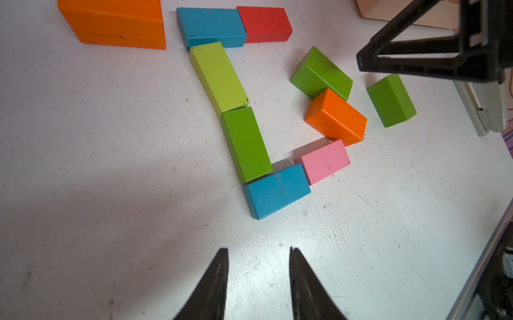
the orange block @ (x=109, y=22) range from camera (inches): 5.0
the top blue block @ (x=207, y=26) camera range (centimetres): 16.3
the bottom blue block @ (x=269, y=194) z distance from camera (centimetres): 15.6
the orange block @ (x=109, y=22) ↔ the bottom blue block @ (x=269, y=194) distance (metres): 0.168
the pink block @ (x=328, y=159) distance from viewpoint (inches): 7.4
